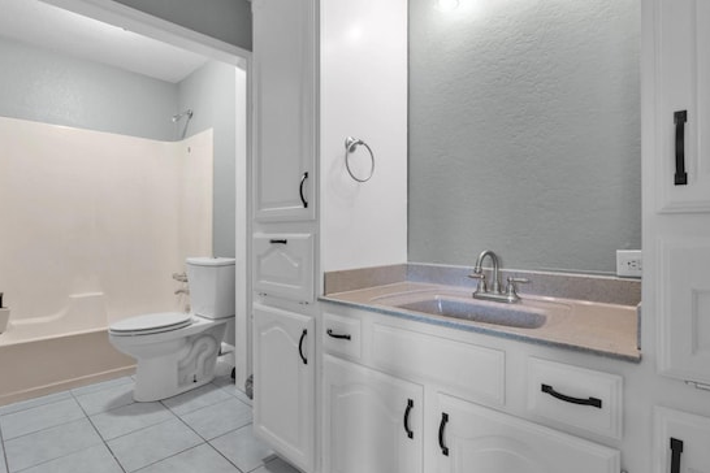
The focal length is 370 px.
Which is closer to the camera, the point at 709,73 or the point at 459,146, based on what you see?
the point at 709,73

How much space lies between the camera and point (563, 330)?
985 mm

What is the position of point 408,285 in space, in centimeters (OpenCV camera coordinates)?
(25, 23, 176)

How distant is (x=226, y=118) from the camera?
2994 mm

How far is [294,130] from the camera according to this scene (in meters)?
1.53

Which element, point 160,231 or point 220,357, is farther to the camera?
point 160,231

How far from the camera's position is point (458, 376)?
1.05 meters

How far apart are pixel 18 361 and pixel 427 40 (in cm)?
326

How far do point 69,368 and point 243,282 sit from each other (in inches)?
57.7

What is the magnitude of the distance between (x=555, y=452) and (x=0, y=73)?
404 centimetres

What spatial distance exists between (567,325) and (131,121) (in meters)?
3.77

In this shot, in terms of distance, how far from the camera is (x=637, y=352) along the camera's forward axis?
0.79 m

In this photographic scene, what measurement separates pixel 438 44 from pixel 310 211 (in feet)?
3.31

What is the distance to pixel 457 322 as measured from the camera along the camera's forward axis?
3.44 feet

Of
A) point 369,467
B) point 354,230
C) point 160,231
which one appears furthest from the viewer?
point 160,231

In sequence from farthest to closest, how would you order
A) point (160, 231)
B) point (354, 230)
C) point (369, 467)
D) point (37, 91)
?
point (160, 231) → point (37, 91) → point (354, 230) → point (369, 467)

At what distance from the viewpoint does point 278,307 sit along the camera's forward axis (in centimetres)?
161

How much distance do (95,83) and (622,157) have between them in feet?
12.5

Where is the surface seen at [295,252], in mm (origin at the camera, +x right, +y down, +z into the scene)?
(-248, 67, 1511)

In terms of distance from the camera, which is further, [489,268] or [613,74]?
[489,268]

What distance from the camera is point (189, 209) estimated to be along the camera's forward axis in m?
3.46

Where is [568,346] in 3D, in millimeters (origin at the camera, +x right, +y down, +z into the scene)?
(482, 249, 856)

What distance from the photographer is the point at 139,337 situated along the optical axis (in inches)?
85.9
